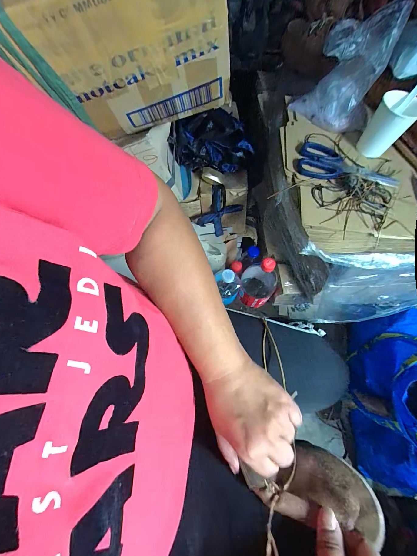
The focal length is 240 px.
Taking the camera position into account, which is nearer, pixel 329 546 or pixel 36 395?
pixel 36 395

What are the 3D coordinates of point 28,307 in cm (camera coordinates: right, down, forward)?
(-9.0, 1.5, 12.0)

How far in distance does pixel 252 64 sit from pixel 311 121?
1.131ft

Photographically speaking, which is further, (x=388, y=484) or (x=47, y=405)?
(x=388, y=484)

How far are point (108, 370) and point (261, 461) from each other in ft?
0.601

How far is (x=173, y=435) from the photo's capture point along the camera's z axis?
22.5 cm

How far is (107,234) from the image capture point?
0.214 meters

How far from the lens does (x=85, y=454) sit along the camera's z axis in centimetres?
13.8

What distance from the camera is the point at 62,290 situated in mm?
137

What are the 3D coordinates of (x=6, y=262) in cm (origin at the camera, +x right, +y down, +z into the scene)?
(-9.9, -0.8, 11.7)

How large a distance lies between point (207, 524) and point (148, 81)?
545 mm

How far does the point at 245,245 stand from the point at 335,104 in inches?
14.24

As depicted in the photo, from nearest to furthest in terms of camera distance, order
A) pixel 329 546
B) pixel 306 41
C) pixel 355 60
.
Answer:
1. pixel 329 546
2. pixel 355 60
3. pixel 306 41

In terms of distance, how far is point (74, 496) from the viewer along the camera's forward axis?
0.128m

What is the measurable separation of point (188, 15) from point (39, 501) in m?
0.450

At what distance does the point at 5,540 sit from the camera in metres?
0.102

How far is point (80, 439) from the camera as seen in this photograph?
0.445 feet

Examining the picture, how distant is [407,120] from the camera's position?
391 millimetres

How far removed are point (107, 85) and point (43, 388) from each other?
1.272 ft

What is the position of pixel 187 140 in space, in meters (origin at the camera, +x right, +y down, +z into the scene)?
(-0.045, -0.284, 0.492)

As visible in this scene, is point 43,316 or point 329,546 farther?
point 329,546

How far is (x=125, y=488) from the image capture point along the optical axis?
0.160 m

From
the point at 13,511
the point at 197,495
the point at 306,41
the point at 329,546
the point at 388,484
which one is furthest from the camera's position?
the point at 388,484
